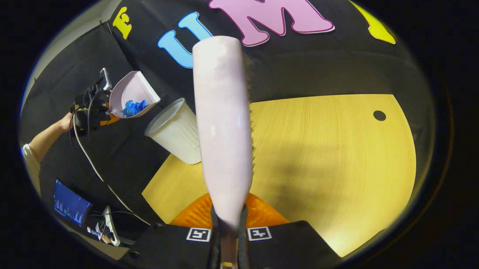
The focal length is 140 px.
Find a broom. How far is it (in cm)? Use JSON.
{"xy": [223, 125], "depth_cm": 8.7}
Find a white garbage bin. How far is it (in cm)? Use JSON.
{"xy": [175, 132], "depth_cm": 41.7}
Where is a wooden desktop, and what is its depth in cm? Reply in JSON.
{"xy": [327, 155], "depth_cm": 28.7}
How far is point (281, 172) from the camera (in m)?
0.329
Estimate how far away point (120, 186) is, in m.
0.639
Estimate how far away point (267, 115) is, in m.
0.525
